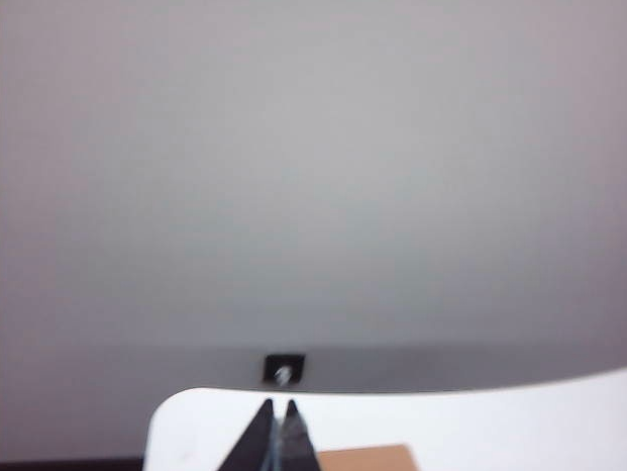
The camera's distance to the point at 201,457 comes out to 47.6 cm.
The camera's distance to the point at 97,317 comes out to 88.5 cm.
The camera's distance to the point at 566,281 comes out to 99.5 cm.
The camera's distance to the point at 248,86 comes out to 69.8 cm.
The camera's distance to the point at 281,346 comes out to 98.4 cm.
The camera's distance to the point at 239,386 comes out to 103.2 cm.
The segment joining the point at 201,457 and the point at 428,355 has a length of 69.4 cm.
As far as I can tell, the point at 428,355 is 105.5 cm from the camera.
